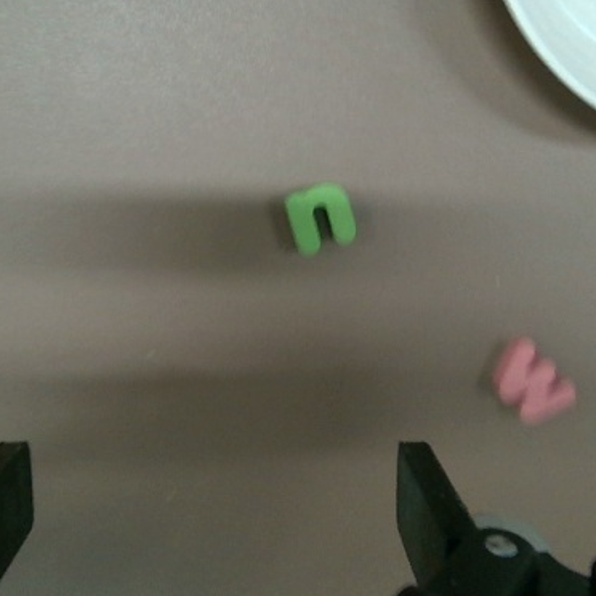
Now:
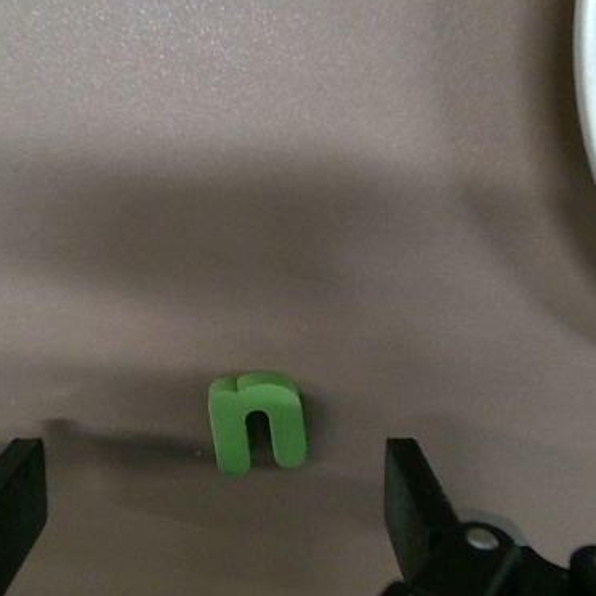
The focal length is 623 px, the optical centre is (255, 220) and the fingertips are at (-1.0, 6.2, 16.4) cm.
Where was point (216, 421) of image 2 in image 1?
[294, 213]
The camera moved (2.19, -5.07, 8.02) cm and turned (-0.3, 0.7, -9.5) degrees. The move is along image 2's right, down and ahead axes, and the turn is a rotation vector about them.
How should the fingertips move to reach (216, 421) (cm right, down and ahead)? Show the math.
Same point in image 1: (294, 213)
Lens distortion: small
With the camera's turn undone = (294, 213) rotated by (0.3, -0.7, 9.5) degrees = (287, 216)
Parallax in y = 216 − 421 = -205 px
Pixels from centre = 216 − 220 = -4 px
Depth = (focal length × move down − pixels from centre × move ahead) ÷ parallax = (623 × (-5.07) − (-4) × 8.02) ÷ (-205) = (-3158.61 − (-32.08)) ÷ (-205) = -3126.53 ÷ (-205) = 15.3 cm
Right of the camera = (x − centre x) × depth ÷ focal length = (216 − 255) × 15.3 ÷ 623 = -1.0 cm
Down from the camera = (y − centre y) × depth ÷ focal length = (421 − 220) × 15.3 ÷ 623 = 4.9 cm
Offset = (right, down, depth) − fingertips = (-1.0, 4.9, 15.3) − (-1.0, 6.2, 16.4) = (0.0, -1.3, -1.1) cm
Between the fingers? maybe
